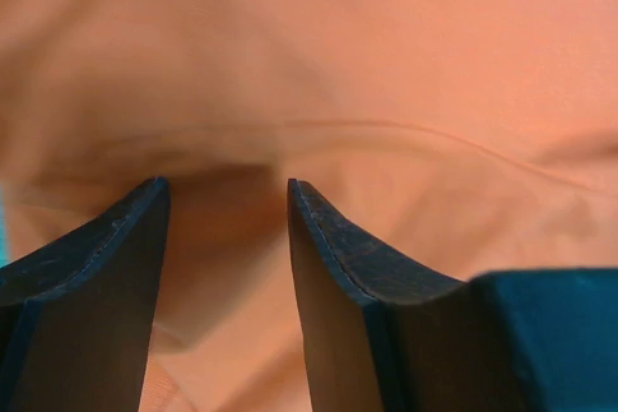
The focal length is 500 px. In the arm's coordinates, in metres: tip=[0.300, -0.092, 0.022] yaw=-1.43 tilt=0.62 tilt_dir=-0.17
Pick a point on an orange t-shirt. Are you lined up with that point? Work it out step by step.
Orange t-shirt: at (122, 13)
Where the gripper would land if lowered vertically: (222, 177)
Error right in the picture ~ -0.026 m
Error up in the picture ~ 0.051 m
Picture right, in the arm's axes = (cos(yaw), sin(yaw)) = (cos(-1.43), sin(-1.43)) = (0.140, -0.990)
Picture up, in the arm's axes = (-sin(yaw), cos(yaw)) = (0.990, 0.140)
Move = error right * picture right + error up * picture up = -0.026 * (0.140, -0.990) + 0.051 * (0.990, 0.140) = (0.047, 0.033) m
New position = tip + move = (0.300, -0.092) + (0.047, 0.033) = (0.347, -0.059) m
Length of the move = sqrt(0.047**2 + 0.033**2) = 0.057 m
Lined up (within 0.02 m)? 0.057 >= 0.02, so no
